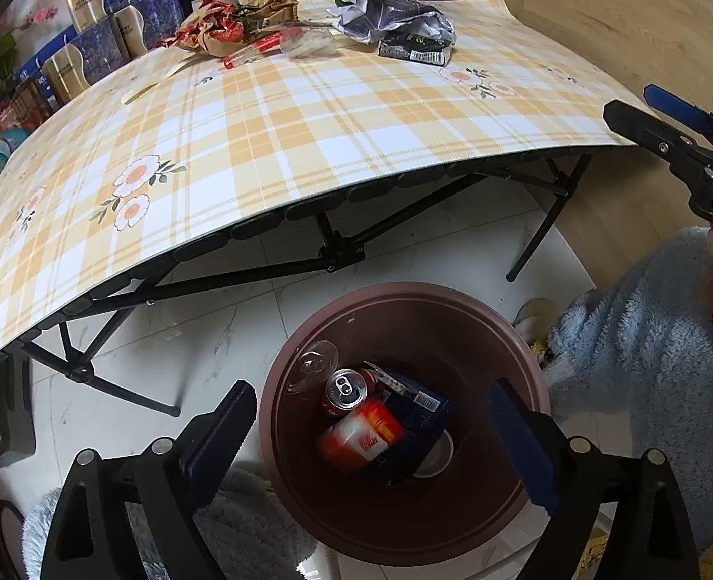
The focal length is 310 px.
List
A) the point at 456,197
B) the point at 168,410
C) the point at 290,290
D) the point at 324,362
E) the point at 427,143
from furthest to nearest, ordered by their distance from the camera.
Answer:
1. the point at 456,197
2. the point at 290,290
3. the point at 168,410
4. the point at 324,362
5. the point at 427,143

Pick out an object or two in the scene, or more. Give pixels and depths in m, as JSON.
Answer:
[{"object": "soda can", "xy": [345, 389], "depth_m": 0.371}, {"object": "blurred red pack", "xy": [362, 437], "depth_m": 0.345}, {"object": "dark box", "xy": [417, 409], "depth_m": 0.421}, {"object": "brown bin", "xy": [477, 313], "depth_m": 0.279}]

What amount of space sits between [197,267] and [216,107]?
1.977 ft

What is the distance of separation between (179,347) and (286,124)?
0.61m

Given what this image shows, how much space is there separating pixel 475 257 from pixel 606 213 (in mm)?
379

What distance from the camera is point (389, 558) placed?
180 mm

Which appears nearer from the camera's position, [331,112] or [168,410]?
[331,112]

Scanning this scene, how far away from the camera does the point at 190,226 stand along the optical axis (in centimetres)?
13.3

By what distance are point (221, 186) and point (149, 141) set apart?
108 mm

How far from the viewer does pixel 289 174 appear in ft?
0.48

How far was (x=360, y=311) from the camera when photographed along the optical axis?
29.9cm

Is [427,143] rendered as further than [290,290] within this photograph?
No

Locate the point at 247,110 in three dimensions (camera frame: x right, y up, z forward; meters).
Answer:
(-0.078, 0.126, 0.183)

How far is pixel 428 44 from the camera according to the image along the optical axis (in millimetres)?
214

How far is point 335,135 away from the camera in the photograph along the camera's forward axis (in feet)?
0.54

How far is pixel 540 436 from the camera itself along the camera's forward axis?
2.63 inches

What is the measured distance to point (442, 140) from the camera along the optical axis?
16.2 cm

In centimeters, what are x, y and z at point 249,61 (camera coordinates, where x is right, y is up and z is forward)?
(-11.2, 23.2, 23.7)
